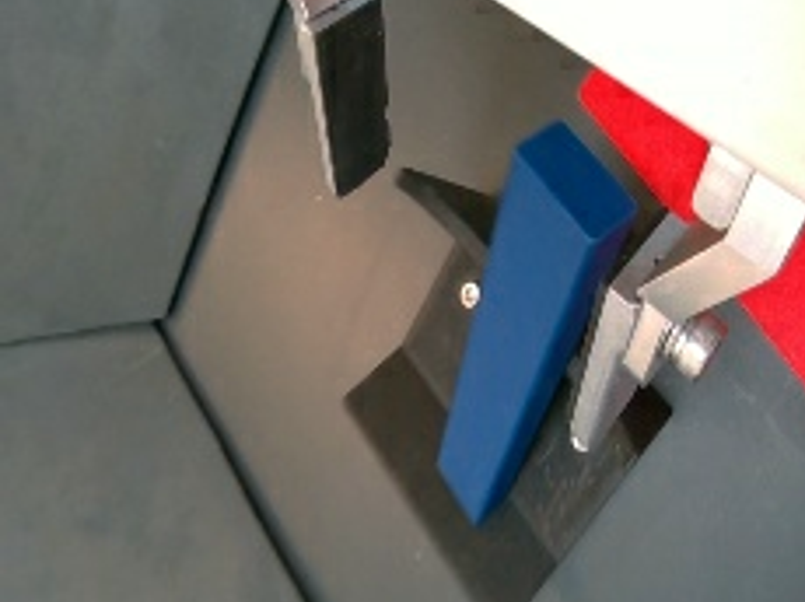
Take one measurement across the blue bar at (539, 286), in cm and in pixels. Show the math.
True size ≈ 14.5 cm
Edges: (466, 509), (586, 147)
Apparent size = √((586 - 466)² + (509 - 147)²) = 381 px
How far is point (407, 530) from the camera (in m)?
0.318
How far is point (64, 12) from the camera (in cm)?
32.3
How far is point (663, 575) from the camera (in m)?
0.246
